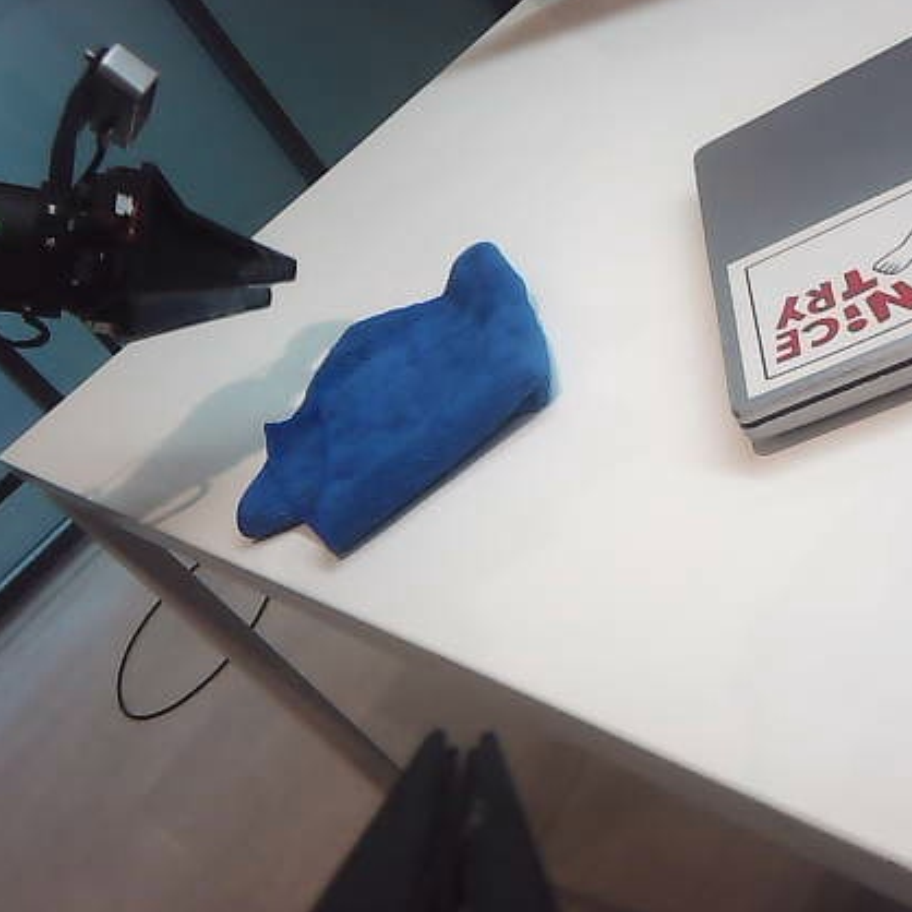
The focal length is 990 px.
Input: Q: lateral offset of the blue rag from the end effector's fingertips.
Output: Left 0.069 meters
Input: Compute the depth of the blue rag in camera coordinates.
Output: 0.497 meters
